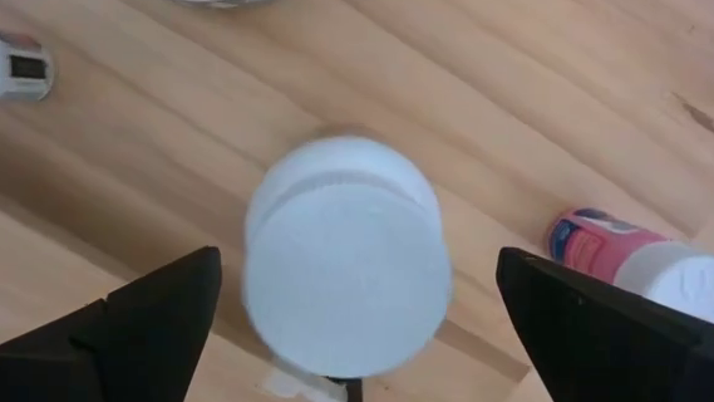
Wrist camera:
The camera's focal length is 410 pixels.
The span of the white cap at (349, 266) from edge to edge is 5.0 centimeters.
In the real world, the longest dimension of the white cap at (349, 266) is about 7.1 centimeters.
